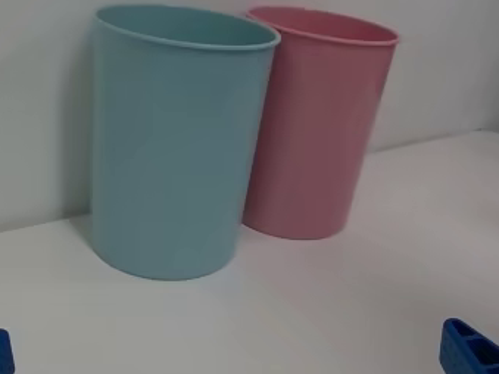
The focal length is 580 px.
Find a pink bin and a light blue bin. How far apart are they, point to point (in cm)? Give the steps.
Pink bin: pixel (315, 133), depth ~ 58.3 cm
Light blue bin: pixel (168, 145), depth ~ 47.5 cm
Difference across the image ~ 13.7 cm
Depth difference = 58.3 - 47.5 = 10.8 cm
Distance = sqrt(difference across the image**2 + depth difference**2) = sqrt(13.7**2 + 10.8**2) = 17.4 cm
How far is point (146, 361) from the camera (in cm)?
43.3
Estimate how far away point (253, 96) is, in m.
0.49
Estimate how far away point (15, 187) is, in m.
0.57
